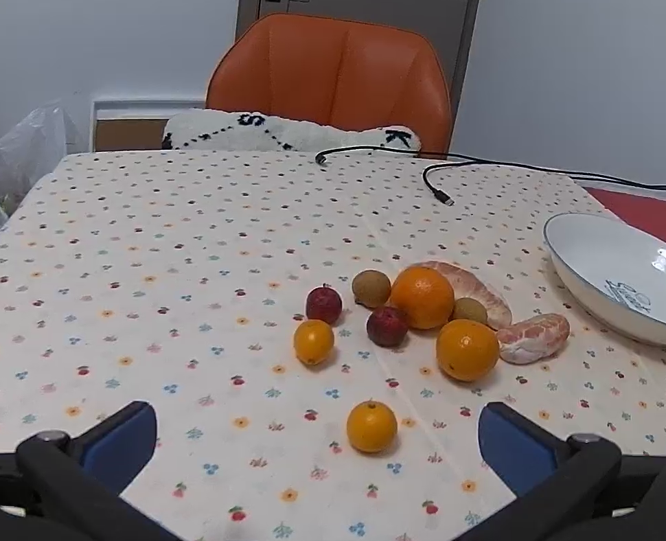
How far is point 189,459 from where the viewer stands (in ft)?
0.74

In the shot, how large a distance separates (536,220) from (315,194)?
258mm

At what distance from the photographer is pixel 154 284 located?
1.130 ft

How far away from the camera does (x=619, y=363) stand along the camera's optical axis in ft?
1.12

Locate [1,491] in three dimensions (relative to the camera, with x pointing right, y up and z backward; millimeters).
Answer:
(-64, -42, -77)

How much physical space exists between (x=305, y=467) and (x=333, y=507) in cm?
2.5

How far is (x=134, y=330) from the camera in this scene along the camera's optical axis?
0.30 m

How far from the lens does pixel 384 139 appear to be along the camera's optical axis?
3.018 ft

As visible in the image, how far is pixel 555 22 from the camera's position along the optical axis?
4.389 feet

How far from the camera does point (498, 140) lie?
66.80 inches

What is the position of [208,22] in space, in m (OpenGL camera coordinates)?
(-0.422, 0.855, -1.572)

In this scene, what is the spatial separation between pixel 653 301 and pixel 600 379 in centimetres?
16.4

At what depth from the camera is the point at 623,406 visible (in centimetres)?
29.8

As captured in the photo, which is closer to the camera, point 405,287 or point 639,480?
point 639,480

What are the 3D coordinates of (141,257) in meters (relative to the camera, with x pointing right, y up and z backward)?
(-0.148, 0.011, -0.375)

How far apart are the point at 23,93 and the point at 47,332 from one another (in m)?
1.66

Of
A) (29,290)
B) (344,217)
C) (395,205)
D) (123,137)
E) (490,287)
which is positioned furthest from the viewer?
(123,137)

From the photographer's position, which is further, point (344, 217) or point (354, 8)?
point (354, 8)

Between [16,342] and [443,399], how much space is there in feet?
0.86

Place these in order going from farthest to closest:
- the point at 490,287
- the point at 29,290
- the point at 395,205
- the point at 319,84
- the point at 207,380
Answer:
the point at 319,84 > the point at 395,205 > the point at 490,287 > the point at 29,290 > the point at 207,380

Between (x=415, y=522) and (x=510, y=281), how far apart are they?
0.857ft

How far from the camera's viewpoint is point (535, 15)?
142.2 cm

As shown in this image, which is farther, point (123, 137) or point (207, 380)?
point (123, 137)
